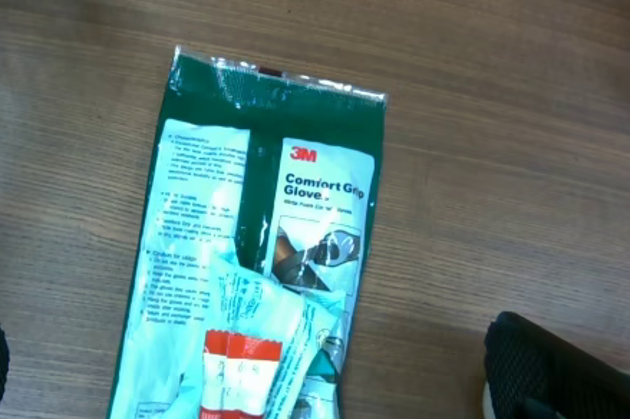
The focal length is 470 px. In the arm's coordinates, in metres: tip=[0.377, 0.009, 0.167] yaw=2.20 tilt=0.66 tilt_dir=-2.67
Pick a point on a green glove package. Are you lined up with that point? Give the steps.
Green glove package: at (259, 213)
Spot straight below the gripper: (213, 297)
Error right in the picture ≈ 0.026 m
Error up in the picture ≈ 0.046 m
Picture right, in the arm's axes = (cos(yaw), sin(yaw)) = (cos(2.20), sin(2.20)) = (-0.589, 0.808)
Picture up, in the arm's axes = (-sin(yaw), cos(yaw)) = (-0.808, -0.589)
Move = error right · picture right + error up · picture up = 0.026 · (-0.589, 0.808) + 0.046 · (-0.808, -0.589) = (-0.052, -0.006) m
Goal = tip + move = (0.377, 0.009) + (-0.052, -0.006) = (0.325, 0.003) m
Distance to move = √((-0.052)² + (-0.006)²) = 0.052 m
Lined up (within 0.02 m)? 0.052 ≥ 0.02, so no
